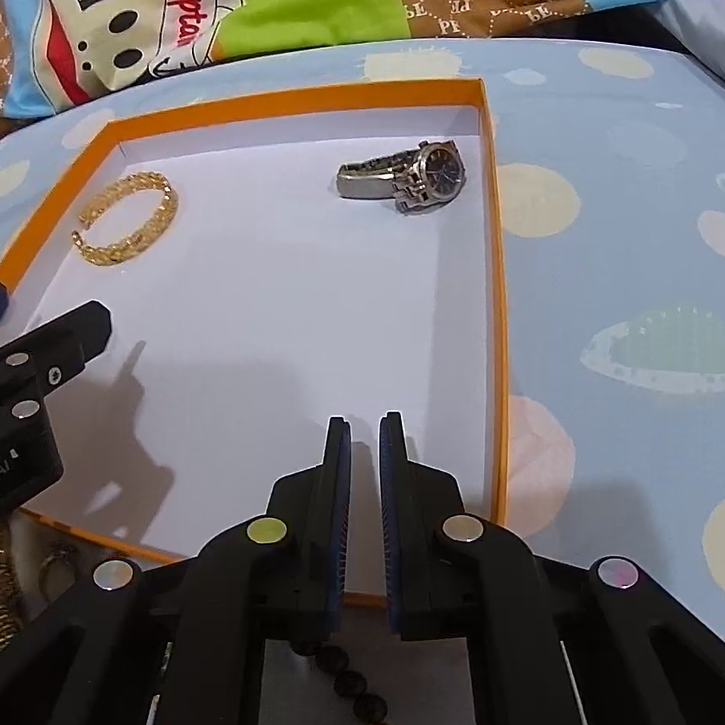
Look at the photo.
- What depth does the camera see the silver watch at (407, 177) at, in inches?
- About 7.5 in.
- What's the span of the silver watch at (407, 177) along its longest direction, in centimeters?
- About 5.2 cm.
